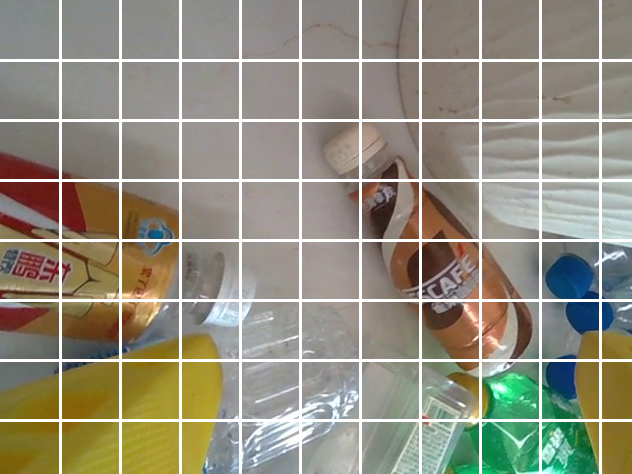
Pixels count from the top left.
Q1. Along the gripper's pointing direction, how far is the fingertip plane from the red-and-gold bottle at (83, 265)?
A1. approx. 0.066 metres

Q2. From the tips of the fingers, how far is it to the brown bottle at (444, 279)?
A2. approx. 0.177 metres

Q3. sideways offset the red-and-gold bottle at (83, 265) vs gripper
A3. 0.108 metres to the left

